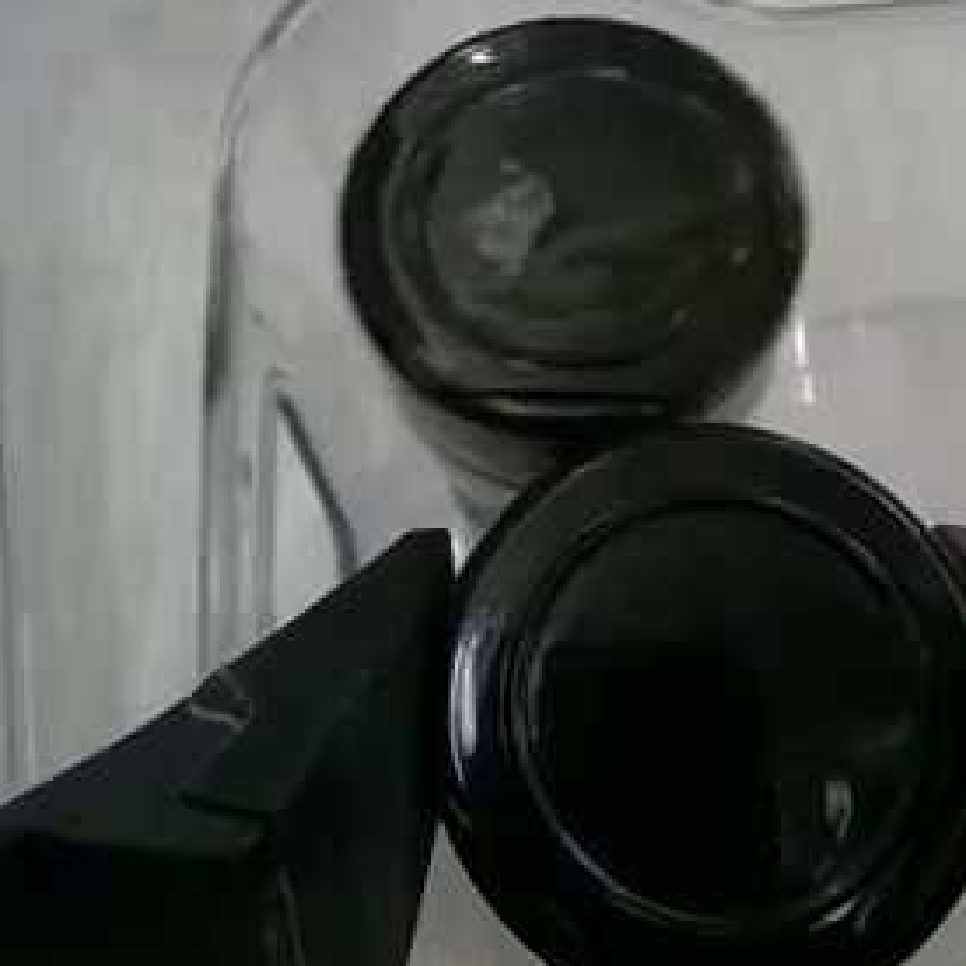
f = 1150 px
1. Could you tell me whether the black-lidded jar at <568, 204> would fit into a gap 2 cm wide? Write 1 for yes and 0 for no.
0
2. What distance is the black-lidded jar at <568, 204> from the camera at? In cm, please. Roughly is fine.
10
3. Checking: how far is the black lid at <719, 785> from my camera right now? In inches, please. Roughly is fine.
4
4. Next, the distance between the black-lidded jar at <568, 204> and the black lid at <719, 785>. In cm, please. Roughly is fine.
5
